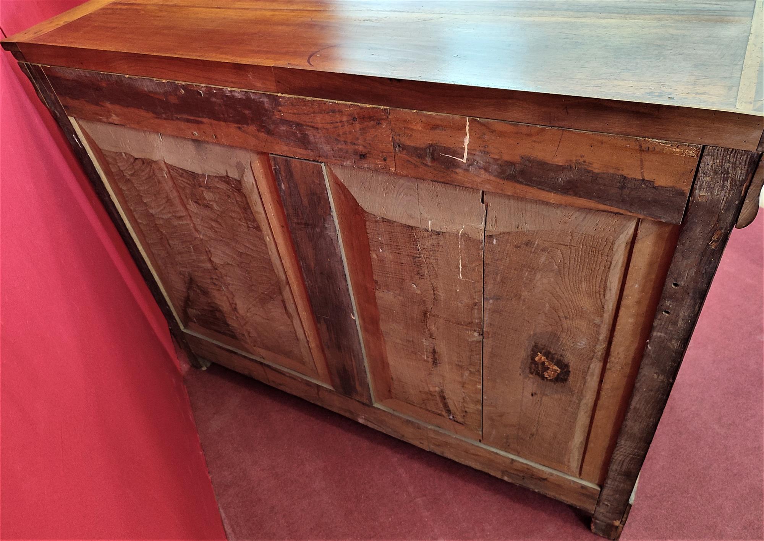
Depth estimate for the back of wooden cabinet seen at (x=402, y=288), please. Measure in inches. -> Looks like 57.0 inches.
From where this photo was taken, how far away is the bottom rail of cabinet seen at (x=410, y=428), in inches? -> Roughly 70.6 inches.
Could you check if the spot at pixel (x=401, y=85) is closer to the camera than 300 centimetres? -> Yes
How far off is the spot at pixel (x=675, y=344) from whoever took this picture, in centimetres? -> That's 123.1 centimetres.
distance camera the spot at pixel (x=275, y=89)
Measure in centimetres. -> 126.3 centimetres.
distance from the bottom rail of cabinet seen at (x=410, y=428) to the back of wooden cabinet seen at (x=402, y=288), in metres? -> About 0.484 metres apart.
